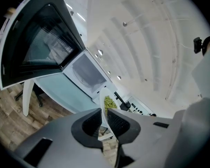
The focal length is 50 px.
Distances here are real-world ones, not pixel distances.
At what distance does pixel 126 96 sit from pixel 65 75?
6.588 metres

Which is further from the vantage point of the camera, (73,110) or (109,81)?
(109,81)

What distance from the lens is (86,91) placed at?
435 mm

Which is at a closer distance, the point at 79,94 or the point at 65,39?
the point at 65,39

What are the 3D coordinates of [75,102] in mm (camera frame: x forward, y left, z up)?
(275, 175, -113)

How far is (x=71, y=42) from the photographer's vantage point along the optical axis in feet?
0.522

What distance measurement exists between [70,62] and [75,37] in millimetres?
201

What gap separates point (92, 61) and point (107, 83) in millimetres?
219

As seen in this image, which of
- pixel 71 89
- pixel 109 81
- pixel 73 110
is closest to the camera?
pixel 73 110

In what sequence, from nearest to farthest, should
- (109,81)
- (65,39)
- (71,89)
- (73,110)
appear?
(65,39) < (73,110) < (71,89) < (109,81)

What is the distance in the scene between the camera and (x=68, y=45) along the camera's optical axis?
0.548 ft

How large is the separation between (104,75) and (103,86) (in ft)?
0.320

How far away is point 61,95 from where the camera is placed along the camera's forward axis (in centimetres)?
22.5

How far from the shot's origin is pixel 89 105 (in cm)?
39.7

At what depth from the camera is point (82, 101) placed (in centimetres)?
34.8

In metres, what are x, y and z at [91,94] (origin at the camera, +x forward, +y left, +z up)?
(0.457, 0.121, -0.092)

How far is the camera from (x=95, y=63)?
36.1 centimetres

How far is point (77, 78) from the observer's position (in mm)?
392

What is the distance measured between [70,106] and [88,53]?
1.135 ft

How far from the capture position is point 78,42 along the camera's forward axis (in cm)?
18.7

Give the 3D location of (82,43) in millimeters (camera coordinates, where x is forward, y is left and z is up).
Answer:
(216, 116, 204)

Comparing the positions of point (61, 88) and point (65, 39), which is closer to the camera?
point (65, 39)

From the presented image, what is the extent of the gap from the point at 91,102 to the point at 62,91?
25.1 centimetres
